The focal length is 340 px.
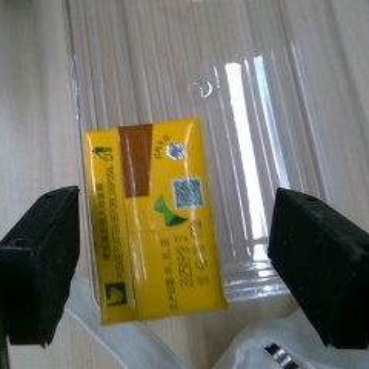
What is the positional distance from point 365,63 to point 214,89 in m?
0.113

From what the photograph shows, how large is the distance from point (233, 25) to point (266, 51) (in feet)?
0.104

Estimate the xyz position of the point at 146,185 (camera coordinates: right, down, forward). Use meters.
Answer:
(-0.012, 0.000, 0.107)

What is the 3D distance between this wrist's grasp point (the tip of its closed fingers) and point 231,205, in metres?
0.119

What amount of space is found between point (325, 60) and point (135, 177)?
0.208 meters

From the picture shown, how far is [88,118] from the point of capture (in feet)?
0.738

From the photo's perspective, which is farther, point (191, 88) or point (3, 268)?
point (191, 88)

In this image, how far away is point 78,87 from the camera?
22.9cm

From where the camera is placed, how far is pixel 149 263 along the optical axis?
103mm

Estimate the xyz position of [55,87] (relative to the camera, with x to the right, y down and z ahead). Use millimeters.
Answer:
(-91, -69, 226)

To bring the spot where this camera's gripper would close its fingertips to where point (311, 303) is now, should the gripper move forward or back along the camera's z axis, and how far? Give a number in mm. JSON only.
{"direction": "back", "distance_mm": 28}

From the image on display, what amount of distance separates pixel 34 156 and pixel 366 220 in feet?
0.740

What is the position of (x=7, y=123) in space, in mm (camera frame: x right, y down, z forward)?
(-122, -42, 217)

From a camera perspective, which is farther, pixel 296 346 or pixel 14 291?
pixel 296 346

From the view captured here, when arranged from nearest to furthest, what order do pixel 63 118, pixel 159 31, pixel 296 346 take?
pixel 296 346
pixel 63 118
pixel 159 31

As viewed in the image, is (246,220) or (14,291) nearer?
(14,291)

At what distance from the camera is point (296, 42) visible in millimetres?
256

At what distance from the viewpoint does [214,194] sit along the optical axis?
226 millimetres

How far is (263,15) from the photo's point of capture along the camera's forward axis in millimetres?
257

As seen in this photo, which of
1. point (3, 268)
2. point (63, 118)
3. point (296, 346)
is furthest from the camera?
point (63, 118)

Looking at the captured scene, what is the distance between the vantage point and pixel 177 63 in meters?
0.241

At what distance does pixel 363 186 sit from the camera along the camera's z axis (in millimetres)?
241

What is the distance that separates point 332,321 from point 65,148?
0.190m

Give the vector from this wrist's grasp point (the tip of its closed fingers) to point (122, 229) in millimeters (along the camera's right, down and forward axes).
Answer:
(-14, 8, -9)

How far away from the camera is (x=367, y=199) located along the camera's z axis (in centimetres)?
24.0

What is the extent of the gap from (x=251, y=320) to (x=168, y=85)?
16.5cm

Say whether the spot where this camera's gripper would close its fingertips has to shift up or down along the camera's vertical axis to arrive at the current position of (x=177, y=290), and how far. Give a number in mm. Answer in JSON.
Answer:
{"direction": "down", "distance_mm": 26}
